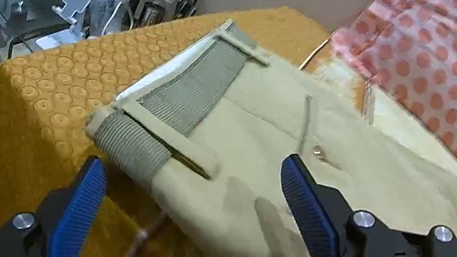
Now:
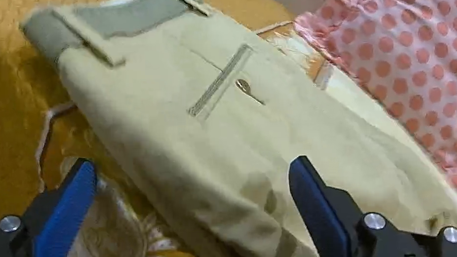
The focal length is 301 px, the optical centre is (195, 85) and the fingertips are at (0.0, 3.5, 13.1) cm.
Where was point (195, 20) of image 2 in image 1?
[256, 74]
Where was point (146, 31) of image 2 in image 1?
[215, 106]
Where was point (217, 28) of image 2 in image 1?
[278, 80]
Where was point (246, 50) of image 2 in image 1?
[310, 104]
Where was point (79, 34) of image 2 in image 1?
[163, 141]
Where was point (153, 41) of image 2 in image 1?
[225, 118]
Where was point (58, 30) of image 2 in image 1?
[138, 138]
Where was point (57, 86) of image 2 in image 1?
[148, 204]
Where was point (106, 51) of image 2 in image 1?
[198, 160]
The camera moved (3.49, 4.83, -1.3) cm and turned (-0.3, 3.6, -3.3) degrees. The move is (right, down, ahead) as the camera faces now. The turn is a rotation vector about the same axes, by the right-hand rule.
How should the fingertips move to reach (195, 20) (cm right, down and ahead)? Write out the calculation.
Same point in image 1: (256, 74)
Lens distortion: small
Corrected for the turn = (256, 74) rotated by (0.3, -3.6, 3.3) degrees = (237, 76)
Parallax in y = 76 − 20 = 56 px
Pixels from centre = 76 − 85 = -9 px
Depth = (focal length × move down − pixels from centre × move ahead) ÷ parallax = (301 × 4.83 − (-9) × (-1.3)) ÷ 56 = (1453.83 − 11.7) ÷ 56 = 1442.13 ÷ 56 = 25.8 cm
Right of the camera ≈ 0.0 cm
Down from the camera ≈ -5.7 cm
From the fingertips = (right, down, depth) − fingertips = (0.0, -5.7, 25.8) − (0.0, 3.5, 13.1) = (0.0, -9.2, 12.7) cm
Between the fingers? no
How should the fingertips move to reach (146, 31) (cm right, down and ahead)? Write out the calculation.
Same point in image 1: (215, 106)
Lens distortion: small
Corrected for the turn = (215, 106) rotated by (0.3, -3.6, 3.3) degrees = (195, 105)
Parallax in y = 105 − 31 = 74 px
Pixels from centre = 105 − 85 = 20 px
Depth = (focal length × move down − pixels from centre × move ahead) ÷ parallax = (301 × 4.83 − 20 × (-1.3)) ÷ 74 = (1453.83 − (-26)) ÷ 74 = 1479.83 ÷ 74 = 20.0 cm
Right of the camera = (x − centre x) × depth ÷ focal length = (146 − 195) × 20.0 ÷ 301 = -3.3 cm
Down from the camera = (y − centre y) × depth ÷ focal length = (31 − 85) × 20.0 ÷ 301 = -3.6 cm
From the fingertips = (right, down, depth) − fingertips = (-3.3, -3.6, 20.0) − (0.0, 3.5, 13.1) = (-3.3, -7.1, 6.9) cm
Between the fingers? no
